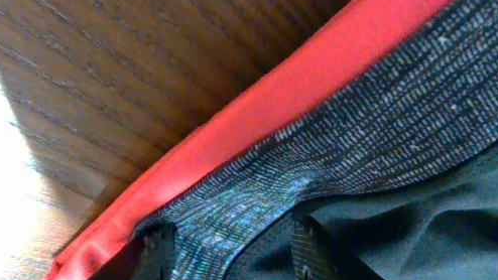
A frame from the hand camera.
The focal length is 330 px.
Q1. From fingertips to the patterned waistband near column 391, row 108, what's the distance? A rough figure will do.
A1. The gap between the jaw tips and the patterned waistband near column 391, row 108 is about 6 cm.

